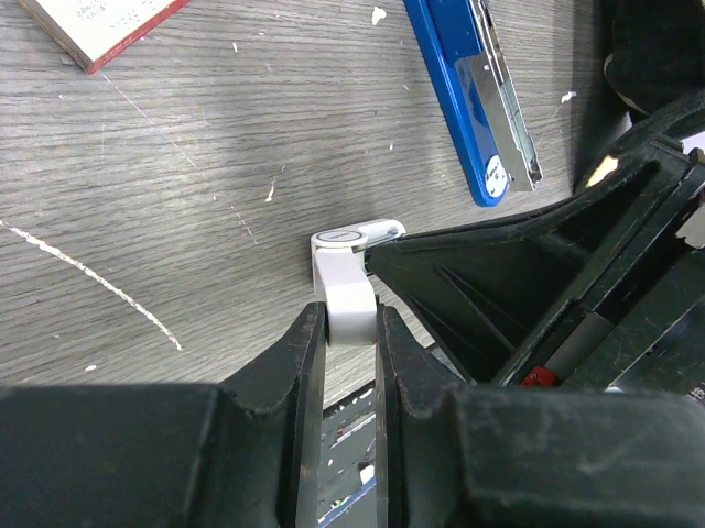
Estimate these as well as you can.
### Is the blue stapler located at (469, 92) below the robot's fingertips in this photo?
Nope.

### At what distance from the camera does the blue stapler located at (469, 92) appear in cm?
24.7 centimetres.

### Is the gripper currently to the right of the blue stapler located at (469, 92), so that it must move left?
Nope.

